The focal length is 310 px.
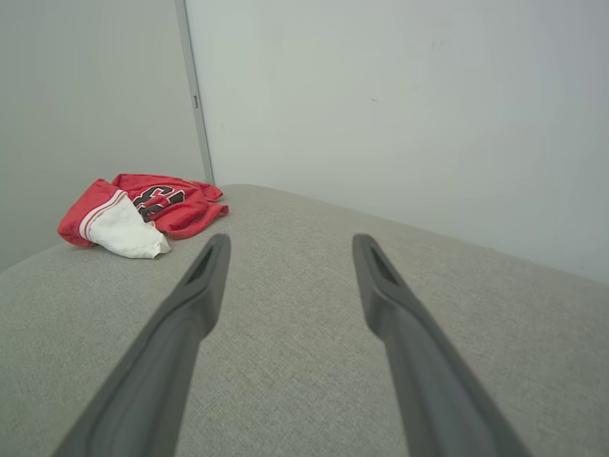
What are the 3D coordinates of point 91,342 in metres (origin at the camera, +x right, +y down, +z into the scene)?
(-0.200, 0.107, 0.277)

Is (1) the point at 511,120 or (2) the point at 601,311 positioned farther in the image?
(1) the point at 511,120

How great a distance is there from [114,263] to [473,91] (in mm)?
586

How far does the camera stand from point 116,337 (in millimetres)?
278

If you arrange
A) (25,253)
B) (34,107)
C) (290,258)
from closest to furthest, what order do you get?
(290,258) < (34,107) < (25,253)

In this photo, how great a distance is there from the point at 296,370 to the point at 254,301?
9.0cm

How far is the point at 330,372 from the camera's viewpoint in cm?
23.8

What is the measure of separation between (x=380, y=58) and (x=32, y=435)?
2.233ft

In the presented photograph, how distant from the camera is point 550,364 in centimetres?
24.1

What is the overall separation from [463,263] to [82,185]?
0.88 meters

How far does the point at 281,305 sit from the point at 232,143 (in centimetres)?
73.7

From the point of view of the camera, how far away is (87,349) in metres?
0.27

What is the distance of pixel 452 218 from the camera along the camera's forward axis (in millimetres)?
583

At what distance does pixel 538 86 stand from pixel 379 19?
0.28 m

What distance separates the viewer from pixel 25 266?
40.9 cm

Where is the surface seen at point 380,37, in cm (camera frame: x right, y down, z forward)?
(13.6, -34.5, 55.4)

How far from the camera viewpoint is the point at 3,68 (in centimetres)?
58.4

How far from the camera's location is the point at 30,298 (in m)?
0.34

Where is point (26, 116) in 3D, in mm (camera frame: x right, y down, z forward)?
(-623, -251, 638)

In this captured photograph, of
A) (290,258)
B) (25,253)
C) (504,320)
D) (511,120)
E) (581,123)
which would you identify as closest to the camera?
(504,320)

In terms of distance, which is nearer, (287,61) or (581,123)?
(581,123)

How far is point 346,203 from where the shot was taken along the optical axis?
2.405 ft

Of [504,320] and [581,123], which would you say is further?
[581,123]
